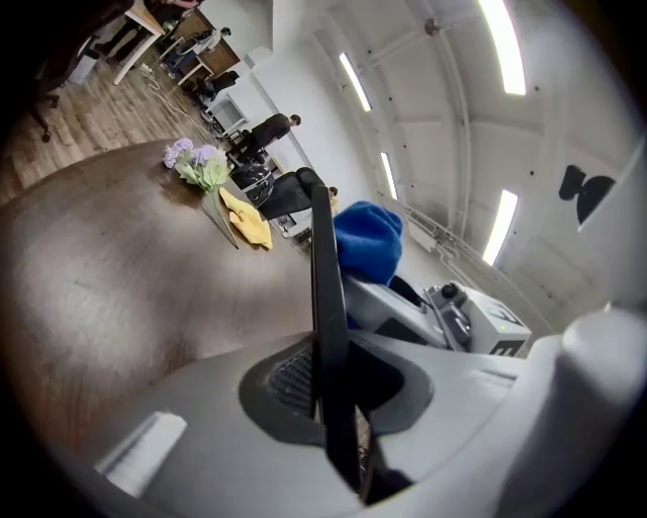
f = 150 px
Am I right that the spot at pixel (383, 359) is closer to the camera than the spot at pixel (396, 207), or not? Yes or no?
yes
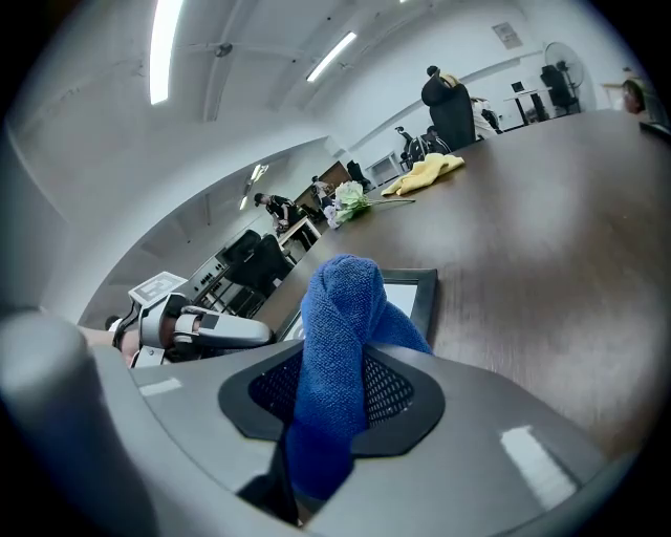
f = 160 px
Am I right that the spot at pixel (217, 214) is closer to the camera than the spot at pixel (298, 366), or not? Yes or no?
no
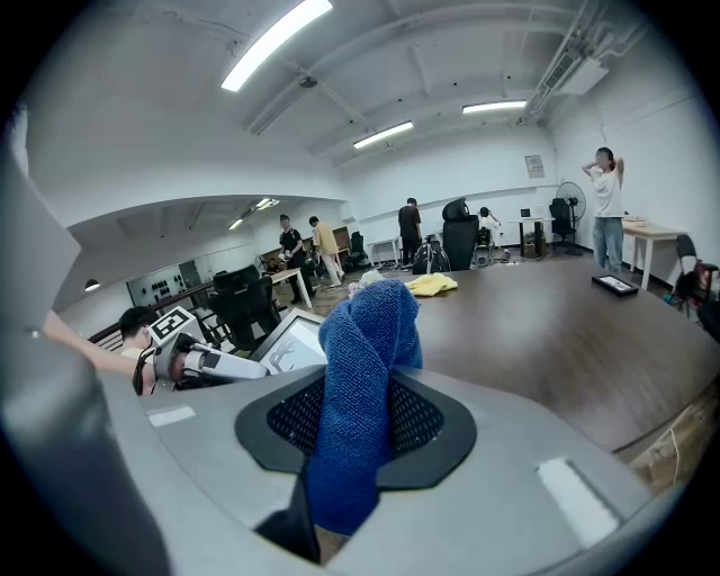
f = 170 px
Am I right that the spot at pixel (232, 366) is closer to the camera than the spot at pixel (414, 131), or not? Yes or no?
yes
